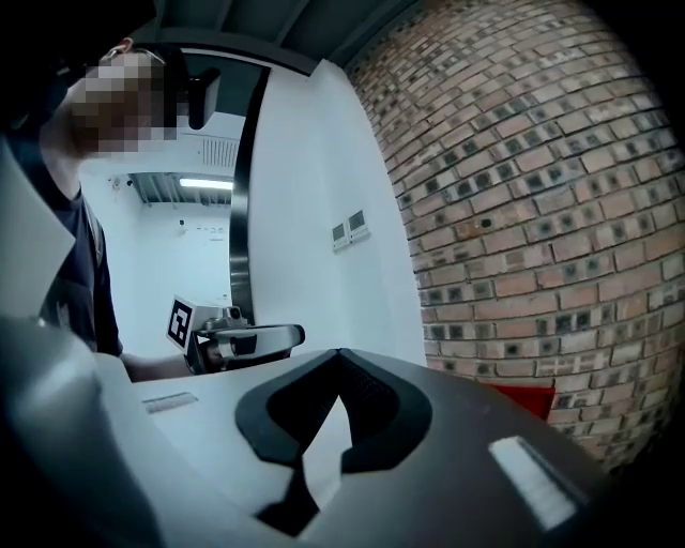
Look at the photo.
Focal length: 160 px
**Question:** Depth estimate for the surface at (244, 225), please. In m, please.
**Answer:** 0.405 meters

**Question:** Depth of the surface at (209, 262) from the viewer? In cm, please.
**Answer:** 272.1 centimeters

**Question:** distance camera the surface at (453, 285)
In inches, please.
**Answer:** 17.5 inches

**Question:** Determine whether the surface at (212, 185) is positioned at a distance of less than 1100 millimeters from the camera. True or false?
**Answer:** false

